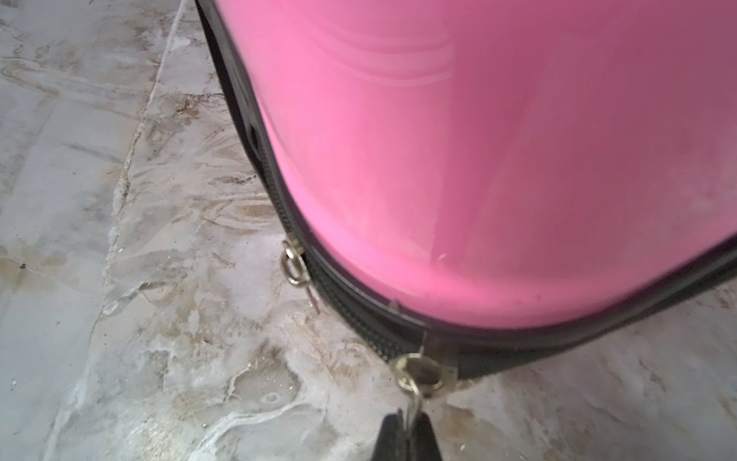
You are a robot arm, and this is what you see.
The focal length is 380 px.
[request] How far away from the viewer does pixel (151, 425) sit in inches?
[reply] That's 8.2 inches.
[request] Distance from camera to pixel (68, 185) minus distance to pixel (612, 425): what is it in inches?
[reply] by 4.6 inches
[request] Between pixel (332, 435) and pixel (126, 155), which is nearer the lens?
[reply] Pixel (332, 435) is closest.
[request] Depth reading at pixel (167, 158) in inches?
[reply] It's about 11.3 inches away.
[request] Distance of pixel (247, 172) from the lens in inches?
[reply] Roughly 10.7 inches from the viewpoint.
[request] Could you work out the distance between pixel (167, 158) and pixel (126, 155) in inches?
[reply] Close to 1.3 inches.
